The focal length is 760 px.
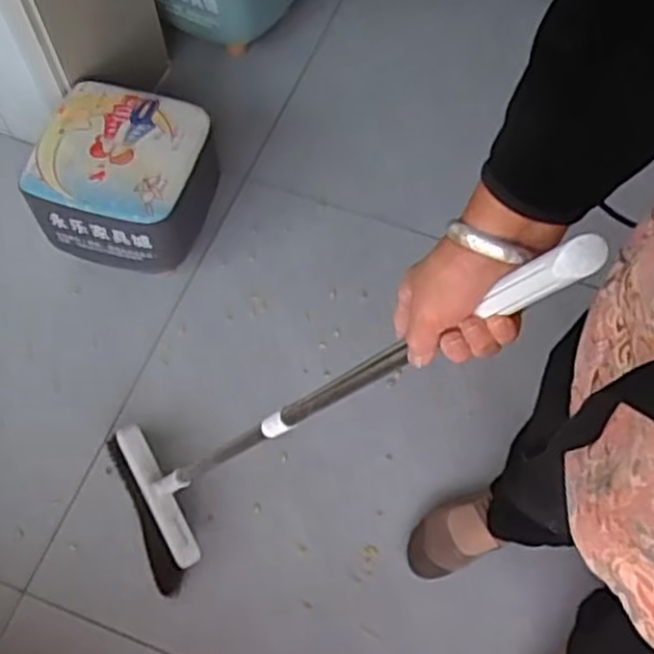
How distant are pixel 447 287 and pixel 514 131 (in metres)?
0.105

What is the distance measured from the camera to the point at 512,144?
46.2 centimetres

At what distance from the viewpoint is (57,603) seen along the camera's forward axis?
113.4cm

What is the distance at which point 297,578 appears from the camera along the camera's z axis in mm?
1139

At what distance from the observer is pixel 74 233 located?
1208mm

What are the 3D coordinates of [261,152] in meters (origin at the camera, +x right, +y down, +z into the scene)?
(-0.127, -0.342, 1.455)

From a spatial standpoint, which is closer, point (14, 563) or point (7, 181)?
point (14, 563)

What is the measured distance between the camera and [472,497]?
1153 mm

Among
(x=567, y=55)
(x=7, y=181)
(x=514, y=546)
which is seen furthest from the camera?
(x=7, y=181)

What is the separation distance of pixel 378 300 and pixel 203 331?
1.022 ft

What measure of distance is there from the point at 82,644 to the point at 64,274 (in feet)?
1.945

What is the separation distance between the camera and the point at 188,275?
132.6cm

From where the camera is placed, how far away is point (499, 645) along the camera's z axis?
3.515 feet

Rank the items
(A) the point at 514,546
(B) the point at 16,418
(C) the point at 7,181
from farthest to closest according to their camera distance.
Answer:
(C) the point at 7,181 → (B) the point at 16,418 → (A) the point at 514,546

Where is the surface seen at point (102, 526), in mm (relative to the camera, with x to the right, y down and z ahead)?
(-335, 294, 1162)

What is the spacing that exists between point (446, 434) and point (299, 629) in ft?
1.169

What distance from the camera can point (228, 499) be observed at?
46.46 inches

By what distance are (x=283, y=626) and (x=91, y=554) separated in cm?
30.2

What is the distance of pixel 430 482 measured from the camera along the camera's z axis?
1.182 m

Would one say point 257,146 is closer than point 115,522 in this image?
No

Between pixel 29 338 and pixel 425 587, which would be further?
pixel 29 338

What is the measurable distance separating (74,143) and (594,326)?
3.100ft

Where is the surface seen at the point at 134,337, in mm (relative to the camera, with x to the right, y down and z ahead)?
(-327, 14, 1297)
